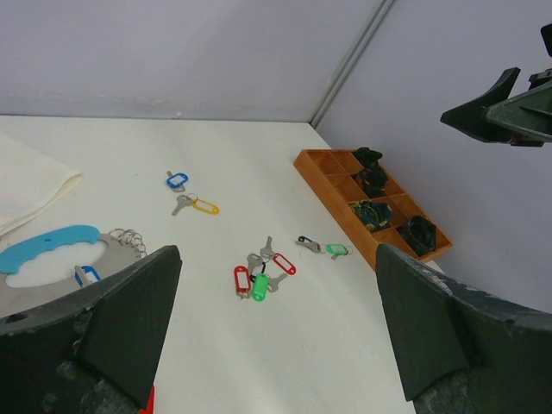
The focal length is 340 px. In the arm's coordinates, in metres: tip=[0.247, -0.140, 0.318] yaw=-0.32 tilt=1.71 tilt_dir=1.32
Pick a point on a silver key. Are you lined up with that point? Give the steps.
Silver key: at (267, 254)
Where the gripper would land if lowered vertically: below the picture
Gap right in the picture ≈ 0.121 m
Gap up in the picture ≈ 0.282 m
Picture right, in the arm's axes = (cos(yaw), sin(yaw)) = (cos(-0.32), sin(-0.32)) = (0.949, -0.315)
Picture up, in the arm's axes = (-sin(yaw), cos(yaw)) = (0.315, 0.949)
Move = gap right · picture right + gap up · picture up = 0.121 · (0.949, -0.315) + 0.282 · (0.315, 0.949) = (0.204, 0.230) m
Goal = tip + move = (0.247, -0.140) + (0.204, 0.230) = (0.451, 0.090) m
Length of the move = √(0.204² + 0.230²) = 0.307 m
Lined up (within 0.02 m)? 0.307 ≥ 0.02, so no
